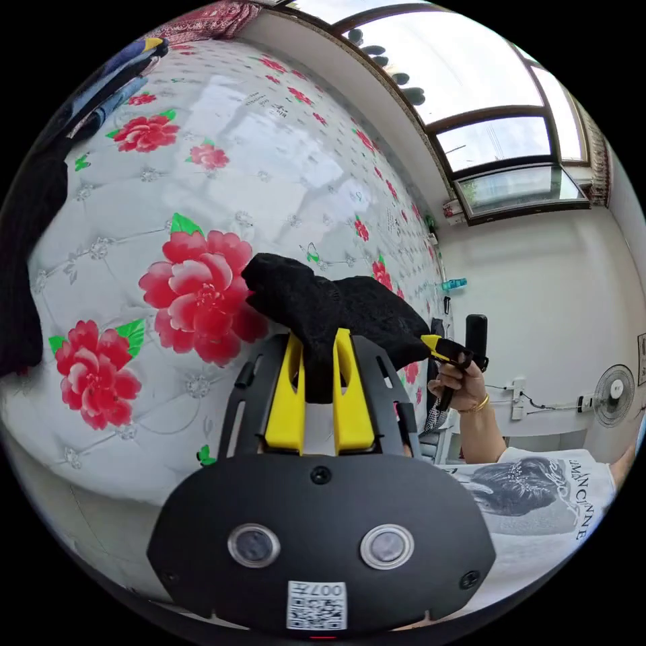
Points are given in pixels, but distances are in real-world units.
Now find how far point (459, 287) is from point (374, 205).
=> 129.8cm
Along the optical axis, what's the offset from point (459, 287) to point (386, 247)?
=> -78.0cm
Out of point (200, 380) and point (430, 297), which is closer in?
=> point (200, 380)
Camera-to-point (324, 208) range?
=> 42.4cm
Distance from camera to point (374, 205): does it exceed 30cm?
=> yes
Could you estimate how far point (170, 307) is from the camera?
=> 18.6cm
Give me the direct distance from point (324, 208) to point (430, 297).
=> 96.0cm
